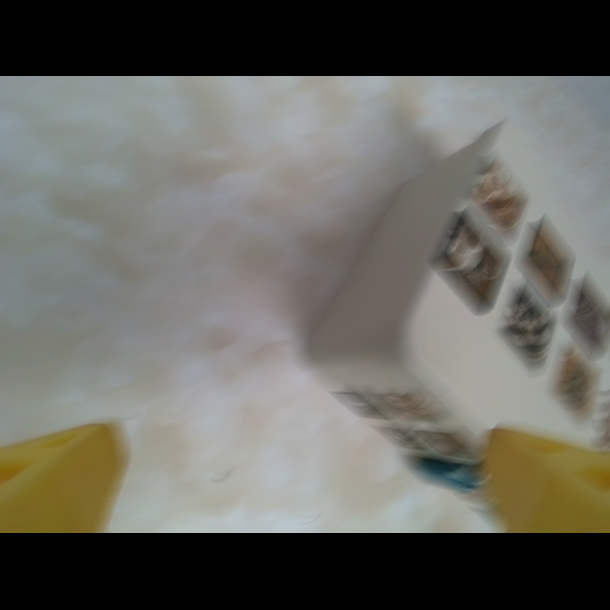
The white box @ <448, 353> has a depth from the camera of 0.16 meters.
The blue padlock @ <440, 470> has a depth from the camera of 0.23 meters.
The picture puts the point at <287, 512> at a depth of 0.20 meters.
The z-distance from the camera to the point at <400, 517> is 0.24 meters.
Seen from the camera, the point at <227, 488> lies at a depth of 0.19 meters.
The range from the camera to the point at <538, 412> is 0.19 meters.
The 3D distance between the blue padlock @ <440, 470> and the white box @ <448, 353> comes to 0.11 meters.
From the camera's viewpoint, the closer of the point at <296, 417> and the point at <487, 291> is the point at <487, 291>.
